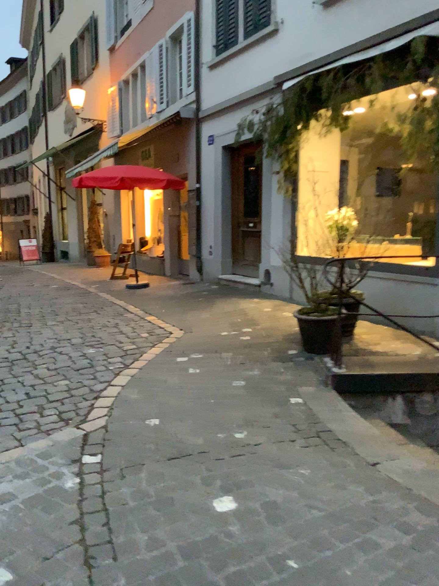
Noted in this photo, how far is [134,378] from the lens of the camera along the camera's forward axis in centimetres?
397

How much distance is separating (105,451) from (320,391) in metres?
1.68

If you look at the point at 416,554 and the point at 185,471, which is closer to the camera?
the point at 416,554

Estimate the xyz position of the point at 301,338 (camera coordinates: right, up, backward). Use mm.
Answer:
(784, -491, -4562)

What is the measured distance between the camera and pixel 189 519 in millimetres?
2131

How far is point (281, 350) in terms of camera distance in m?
4.70

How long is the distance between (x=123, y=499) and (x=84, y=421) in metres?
0.99

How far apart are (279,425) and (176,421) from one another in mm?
660

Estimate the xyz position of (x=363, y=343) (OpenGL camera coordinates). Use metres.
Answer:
(1.38, -0.54, -4.60)

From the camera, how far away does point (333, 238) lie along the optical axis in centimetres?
467

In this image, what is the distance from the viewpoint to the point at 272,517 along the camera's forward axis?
212 centimetres

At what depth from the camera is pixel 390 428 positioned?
3.62m

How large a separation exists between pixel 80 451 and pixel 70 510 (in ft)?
1.90

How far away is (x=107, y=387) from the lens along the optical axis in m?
3.78

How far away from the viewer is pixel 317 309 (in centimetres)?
427

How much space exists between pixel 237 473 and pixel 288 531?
0.49 m

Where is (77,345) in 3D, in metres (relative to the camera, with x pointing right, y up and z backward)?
(-1.43, -0.60, -4.93)

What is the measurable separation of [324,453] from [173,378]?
160 cm

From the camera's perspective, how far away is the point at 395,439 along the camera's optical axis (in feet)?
9.73
